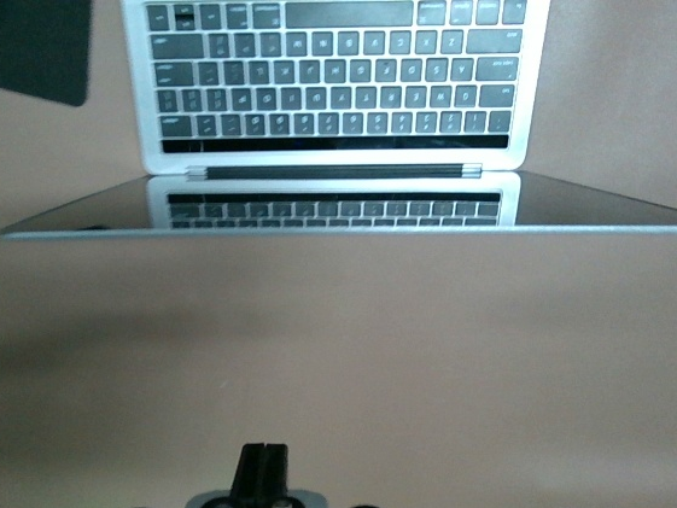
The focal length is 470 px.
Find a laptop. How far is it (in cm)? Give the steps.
Position in the image: (356, 114)
Endpoints: (136, 115), (531, 115)
Apparent span = 531 - 136 = 395 px
Physical span: about 30.1 cm
Distance = focal length * physical span / apparent span = 470 * 30.1 / 395 = 35.8 cm
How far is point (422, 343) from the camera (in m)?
0.436
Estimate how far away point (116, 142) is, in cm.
37.0
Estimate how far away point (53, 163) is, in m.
0.377
